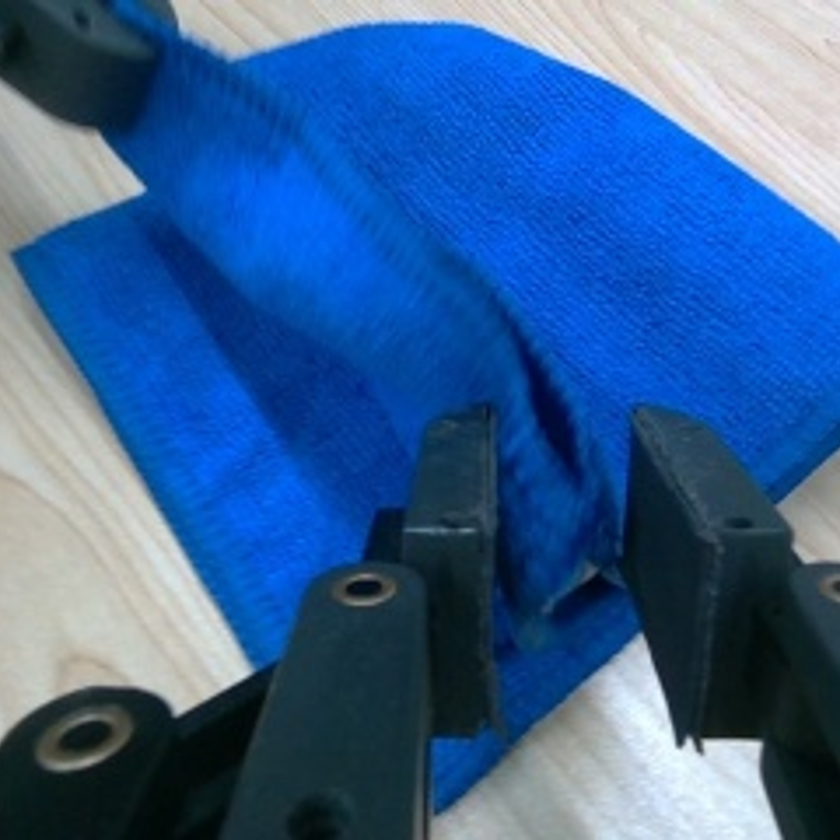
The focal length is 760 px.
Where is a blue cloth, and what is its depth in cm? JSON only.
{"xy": [428, 264], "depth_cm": 10.8}
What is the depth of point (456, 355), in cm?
10.5
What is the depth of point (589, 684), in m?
0.138
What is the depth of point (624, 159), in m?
0.175
